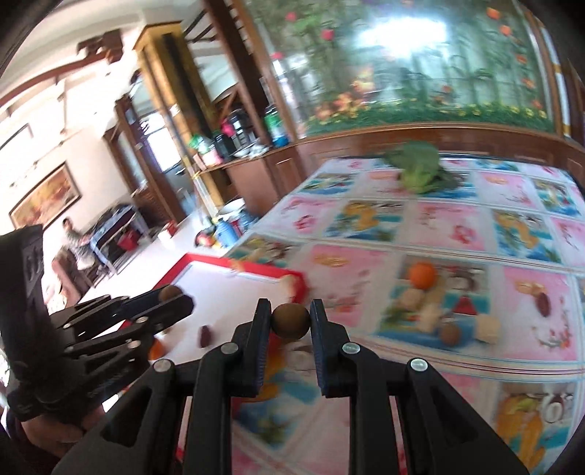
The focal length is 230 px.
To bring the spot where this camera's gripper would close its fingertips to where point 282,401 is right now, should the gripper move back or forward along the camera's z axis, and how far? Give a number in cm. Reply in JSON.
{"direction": "forward", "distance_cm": 5.0}

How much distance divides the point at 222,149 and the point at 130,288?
1.974 m

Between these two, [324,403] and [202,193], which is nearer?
[324,403]

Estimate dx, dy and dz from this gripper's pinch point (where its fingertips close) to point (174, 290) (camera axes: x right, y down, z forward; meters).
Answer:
(-0.099, 0.000, 0.042)

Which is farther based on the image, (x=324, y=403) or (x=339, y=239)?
(x=339, y=239)

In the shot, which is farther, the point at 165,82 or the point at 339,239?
the point at 165,82

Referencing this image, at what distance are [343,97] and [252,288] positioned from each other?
1278mm

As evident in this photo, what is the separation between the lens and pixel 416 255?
0.876 ft

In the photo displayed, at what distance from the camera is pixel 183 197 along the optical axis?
366.7 cm

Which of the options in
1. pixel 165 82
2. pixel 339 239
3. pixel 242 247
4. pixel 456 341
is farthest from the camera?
pixel 165 82

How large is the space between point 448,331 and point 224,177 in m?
2.227

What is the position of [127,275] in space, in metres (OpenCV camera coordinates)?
(-2.271, 0.400, 2.533)

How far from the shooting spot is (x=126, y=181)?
361.4 cm

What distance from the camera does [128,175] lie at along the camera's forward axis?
11.757 ft

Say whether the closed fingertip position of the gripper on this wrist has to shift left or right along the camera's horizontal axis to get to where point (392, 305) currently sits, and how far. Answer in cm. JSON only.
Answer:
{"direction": "right", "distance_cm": 11.3}

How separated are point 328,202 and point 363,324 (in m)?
0.306

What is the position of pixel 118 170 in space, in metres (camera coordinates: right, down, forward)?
(-3.605, -1.604, 3.522)

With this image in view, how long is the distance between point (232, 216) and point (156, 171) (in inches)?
88.84

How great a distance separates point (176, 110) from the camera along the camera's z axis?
5.277 ft

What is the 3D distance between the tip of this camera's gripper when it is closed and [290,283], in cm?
14.9

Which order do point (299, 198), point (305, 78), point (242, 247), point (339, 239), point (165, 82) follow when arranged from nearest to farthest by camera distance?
point (339, 239)
point (242, 247)
point (299, 198)
point (305, 78)
point (165, 82)

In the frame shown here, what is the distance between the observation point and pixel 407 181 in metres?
0.377

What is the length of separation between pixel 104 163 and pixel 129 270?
8.709 feet

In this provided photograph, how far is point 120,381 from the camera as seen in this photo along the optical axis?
71 millimetres

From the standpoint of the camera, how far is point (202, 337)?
25.0 centimetres

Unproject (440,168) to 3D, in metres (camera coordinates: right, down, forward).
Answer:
(0.285, -0.148, 0.339)

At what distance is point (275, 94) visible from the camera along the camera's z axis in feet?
4.062
